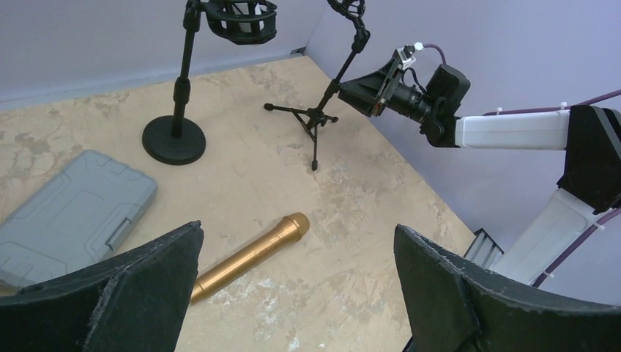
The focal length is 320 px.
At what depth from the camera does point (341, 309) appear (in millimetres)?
544

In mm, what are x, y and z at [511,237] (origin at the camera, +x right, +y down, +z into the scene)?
(491, 146, 782)

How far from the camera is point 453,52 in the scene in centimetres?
71.3

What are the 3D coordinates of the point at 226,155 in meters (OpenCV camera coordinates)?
(-0.176, -0.046, 0.621)

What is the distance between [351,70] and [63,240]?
0.774m

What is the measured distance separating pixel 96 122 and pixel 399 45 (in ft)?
2.247

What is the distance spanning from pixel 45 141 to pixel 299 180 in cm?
43.5

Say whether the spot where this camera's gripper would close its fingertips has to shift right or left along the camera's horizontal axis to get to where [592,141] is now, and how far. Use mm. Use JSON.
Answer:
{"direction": "right", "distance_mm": 354}

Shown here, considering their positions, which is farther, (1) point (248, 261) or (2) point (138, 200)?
(1) point (248, 261)

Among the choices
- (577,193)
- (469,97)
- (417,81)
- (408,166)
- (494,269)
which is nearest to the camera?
(577,193)

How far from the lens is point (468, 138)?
54.4 cm

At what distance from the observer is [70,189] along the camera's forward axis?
42.0 centimetres

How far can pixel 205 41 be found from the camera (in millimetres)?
693

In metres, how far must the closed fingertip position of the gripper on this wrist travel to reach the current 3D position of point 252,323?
0.386

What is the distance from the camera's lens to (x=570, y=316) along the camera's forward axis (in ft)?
0.162

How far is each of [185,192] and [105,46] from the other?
297mm

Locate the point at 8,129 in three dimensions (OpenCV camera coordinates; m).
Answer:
(-0.468, -0.075, 0.475)

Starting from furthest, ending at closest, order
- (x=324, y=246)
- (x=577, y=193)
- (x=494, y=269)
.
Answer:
(x=324, y=246) > (x=494, y=269) > (x=577, y=193)

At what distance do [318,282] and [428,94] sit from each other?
406mm

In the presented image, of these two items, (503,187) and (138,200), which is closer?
(138,200)

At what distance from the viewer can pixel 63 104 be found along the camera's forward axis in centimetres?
53.4

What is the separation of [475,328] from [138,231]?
50.4cm

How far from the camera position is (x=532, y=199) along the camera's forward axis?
28.28 inches

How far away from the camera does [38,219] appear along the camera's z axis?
0.385m

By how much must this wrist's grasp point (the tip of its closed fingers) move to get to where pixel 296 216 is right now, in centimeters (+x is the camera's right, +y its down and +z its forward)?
(-2.7, 4.4, 41.8)

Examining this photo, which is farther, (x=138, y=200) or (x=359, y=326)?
(x=359, y=326)

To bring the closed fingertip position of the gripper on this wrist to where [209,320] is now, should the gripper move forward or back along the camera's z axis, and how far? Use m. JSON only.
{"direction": "forward", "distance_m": 0.300}
